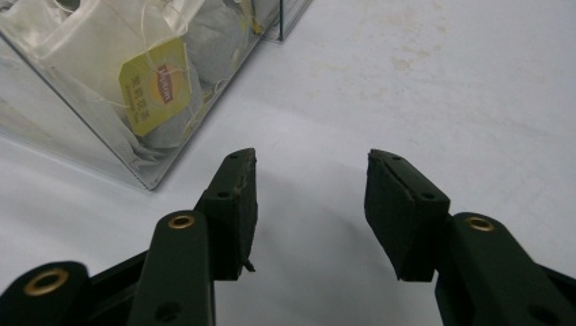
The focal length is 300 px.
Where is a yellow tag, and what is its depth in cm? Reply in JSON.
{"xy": [152, 78], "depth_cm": 10.1}
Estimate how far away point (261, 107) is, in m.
0.152
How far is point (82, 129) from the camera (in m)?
0.095
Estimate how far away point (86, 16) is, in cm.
8.3
